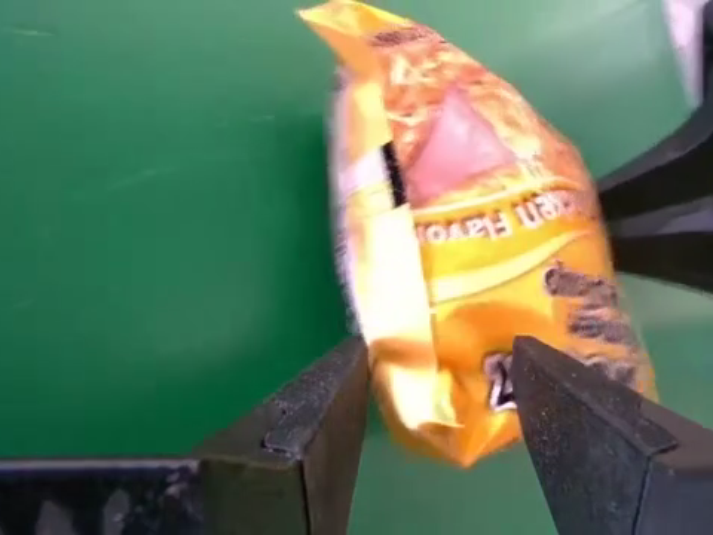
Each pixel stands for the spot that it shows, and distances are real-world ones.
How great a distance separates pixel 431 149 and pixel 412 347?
0.152ft

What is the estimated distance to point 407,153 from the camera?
0.362 ft

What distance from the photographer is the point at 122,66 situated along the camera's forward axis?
0.119 m

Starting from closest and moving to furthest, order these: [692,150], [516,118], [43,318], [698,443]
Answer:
[698,443] → [43,318] → [516,118] → [692,150]

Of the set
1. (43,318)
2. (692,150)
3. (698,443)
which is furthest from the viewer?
(692,150)

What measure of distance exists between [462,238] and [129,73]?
0.290 feet

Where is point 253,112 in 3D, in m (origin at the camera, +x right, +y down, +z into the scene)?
(-0.028, -0.042, 0.134)

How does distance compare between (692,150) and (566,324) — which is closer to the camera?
(566,324)

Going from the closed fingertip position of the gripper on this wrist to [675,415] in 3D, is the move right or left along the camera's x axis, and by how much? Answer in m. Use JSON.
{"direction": "right", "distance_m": 0.026}

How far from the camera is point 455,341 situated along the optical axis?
106 millimetres

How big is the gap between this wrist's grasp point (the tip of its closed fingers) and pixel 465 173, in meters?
0.043

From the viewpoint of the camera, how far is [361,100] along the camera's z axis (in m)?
0.113

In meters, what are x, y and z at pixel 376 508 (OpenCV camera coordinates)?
(0.006, 0.065, 0.128)

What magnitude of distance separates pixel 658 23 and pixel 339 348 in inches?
13.68

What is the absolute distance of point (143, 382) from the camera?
10.7 cm

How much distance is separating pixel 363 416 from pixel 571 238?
0.234 ft

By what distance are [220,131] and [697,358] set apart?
26.2 cm

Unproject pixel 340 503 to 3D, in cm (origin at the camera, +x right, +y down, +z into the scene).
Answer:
(-0.2, 3.8, 7.8)

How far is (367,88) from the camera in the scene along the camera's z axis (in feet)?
0.370

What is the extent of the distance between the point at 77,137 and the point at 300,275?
0.194ft

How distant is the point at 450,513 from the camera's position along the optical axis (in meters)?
0.141

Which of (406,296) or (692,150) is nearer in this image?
(406,296)

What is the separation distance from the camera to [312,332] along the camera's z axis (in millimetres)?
130

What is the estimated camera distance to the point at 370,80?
0.113 meters

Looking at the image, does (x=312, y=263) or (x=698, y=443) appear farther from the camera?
(x=312, y=263)

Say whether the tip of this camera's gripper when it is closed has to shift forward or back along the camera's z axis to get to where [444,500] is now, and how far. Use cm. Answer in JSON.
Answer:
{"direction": "forward", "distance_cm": 3.3}

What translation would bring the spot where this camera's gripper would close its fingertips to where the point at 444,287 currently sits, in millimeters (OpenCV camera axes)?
(0, -16, 0)
